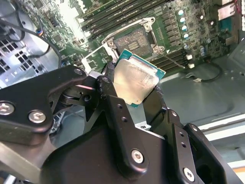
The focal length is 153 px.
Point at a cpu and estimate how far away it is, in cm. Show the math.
Location: (136, 82)
Edge pixels: (114, 68), (152, 90)
Size in the image = sqrt((152 - 114)^2 + (90 - 68)^2) = 44 px
Physical size: about 4.2 cm
Distance from the camera = focal length * physical size / size in the image = 153 * 4.2 / 44 = 14.6 cm
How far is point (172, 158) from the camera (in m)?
0.074
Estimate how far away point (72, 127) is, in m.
0.335
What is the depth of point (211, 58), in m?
0.294
